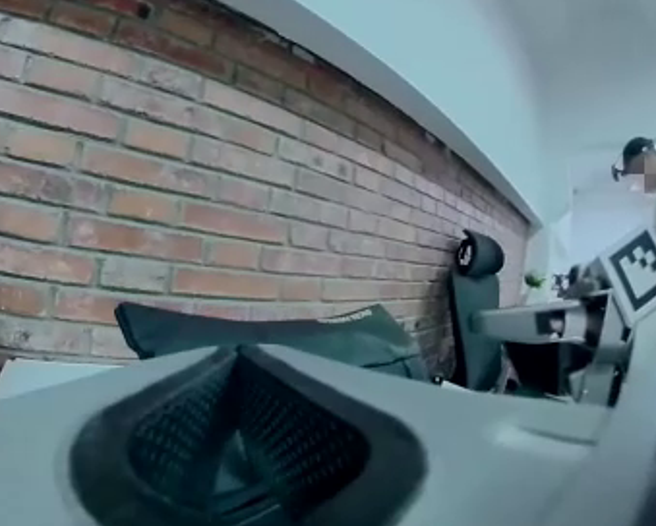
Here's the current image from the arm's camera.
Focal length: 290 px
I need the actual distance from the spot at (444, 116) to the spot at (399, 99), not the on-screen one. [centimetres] They're about 16.4 centimetres apart.
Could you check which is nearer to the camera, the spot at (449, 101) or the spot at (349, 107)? The spot at (349, 107), it seems.
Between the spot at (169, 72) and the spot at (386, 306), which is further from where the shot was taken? Farther: the spot at (386, 306)
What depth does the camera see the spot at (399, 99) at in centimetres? I'd estimate 73.2 centimetres.
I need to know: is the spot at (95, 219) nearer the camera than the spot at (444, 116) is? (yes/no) Yes
